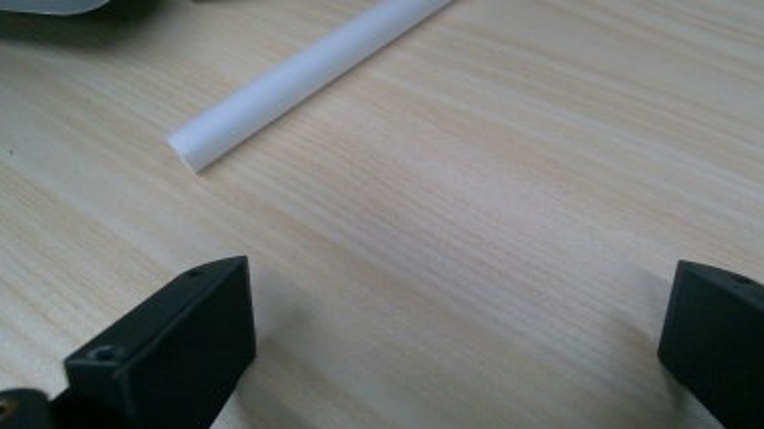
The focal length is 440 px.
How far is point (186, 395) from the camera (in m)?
0.061
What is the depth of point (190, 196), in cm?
11.8
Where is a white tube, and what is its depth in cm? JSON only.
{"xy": [212, 133], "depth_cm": 11.8}
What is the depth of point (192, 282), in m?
0.070
